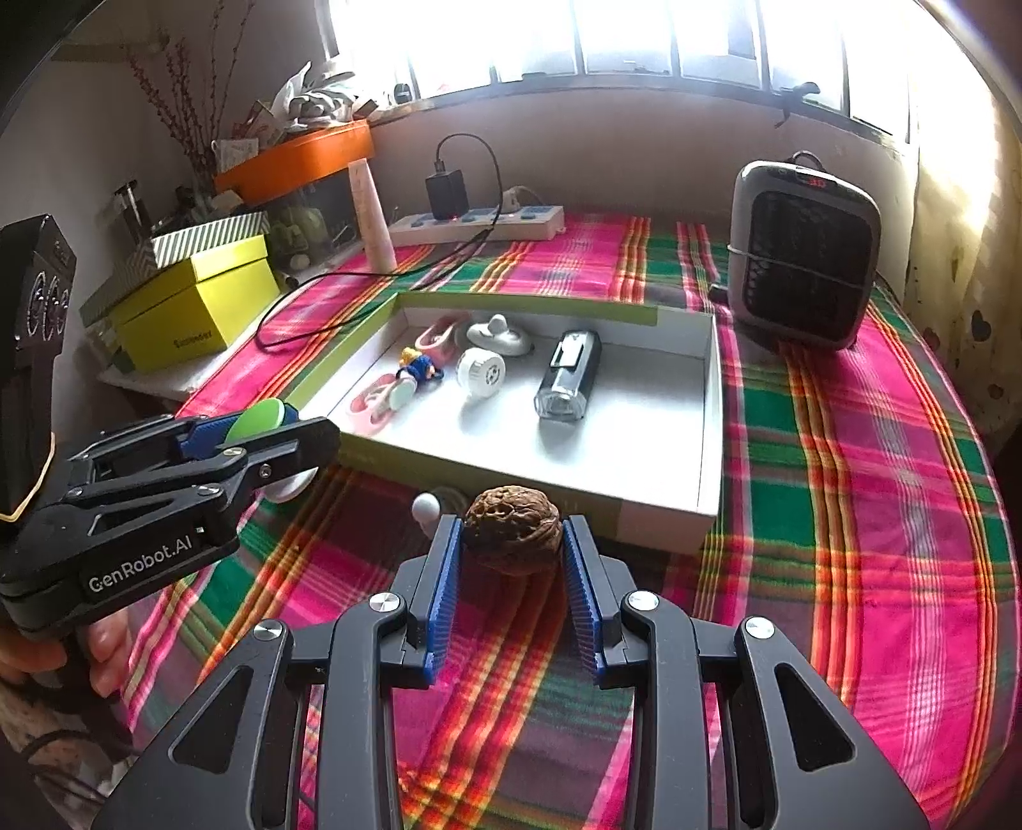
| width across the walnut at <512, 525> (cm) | 2.8 |
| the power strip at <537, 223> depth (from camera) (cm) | 41.7 |
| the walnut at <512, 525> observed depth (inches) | 4.1 |
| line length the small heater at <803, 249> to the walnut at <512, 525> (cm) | 26.0 |
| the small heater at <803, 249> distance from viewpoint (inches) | 7.4 |
